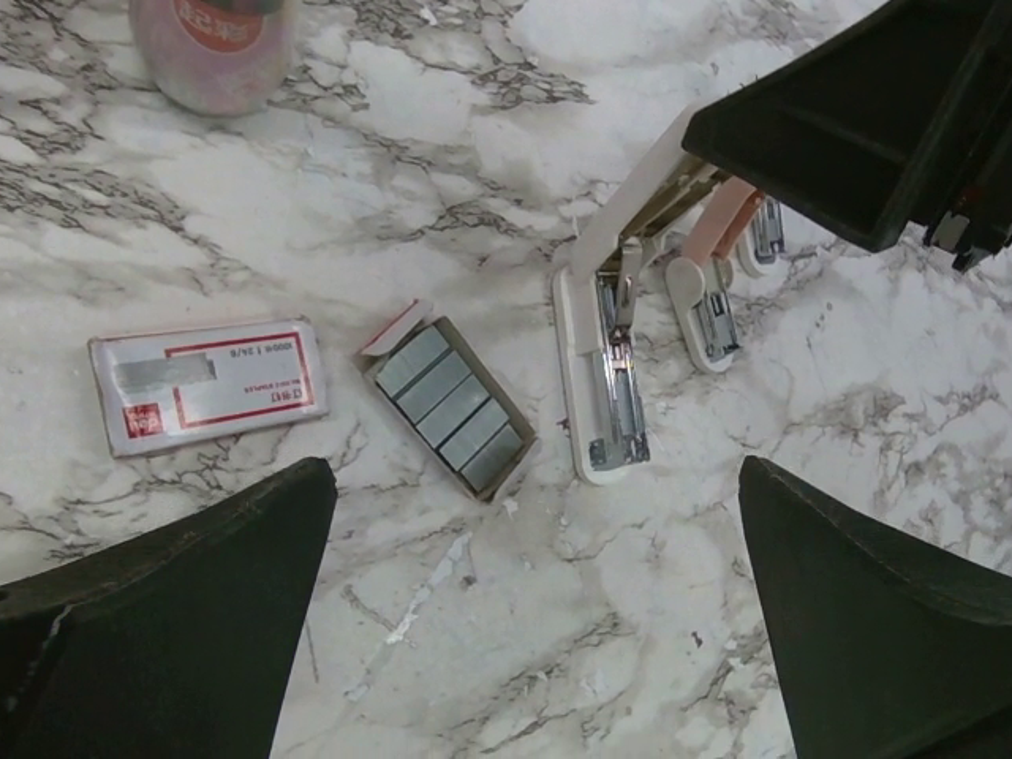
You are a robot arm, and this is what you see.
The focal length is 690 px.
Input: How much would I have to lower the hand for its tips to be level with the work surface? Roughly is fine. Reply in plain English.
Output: The drop is 142 mm.
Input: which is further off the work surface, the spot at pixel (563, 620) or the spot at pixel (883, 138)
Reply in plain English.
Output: The spot at pixel (883, 138) is higher.
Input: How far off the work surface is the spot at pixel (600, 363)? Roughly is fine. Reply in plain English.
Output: Its height is 23 mm.
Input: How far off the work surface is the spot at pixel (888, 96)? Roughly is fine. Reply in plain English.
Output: It's 174 mm up.
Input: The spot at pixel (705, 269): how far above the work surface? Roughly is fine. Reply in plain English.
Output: It's 22 mm up.
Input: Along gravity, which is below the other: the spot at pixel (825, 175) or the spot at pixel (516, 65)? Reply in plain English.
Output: It's the spot at pixel (516, 65).
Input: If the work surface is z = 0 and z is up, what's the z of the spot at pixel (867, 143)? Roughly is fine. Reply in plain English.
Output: It's 167 mm up.
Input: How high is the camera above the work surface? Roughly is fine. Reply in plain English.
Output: The camera is at 271 mm.
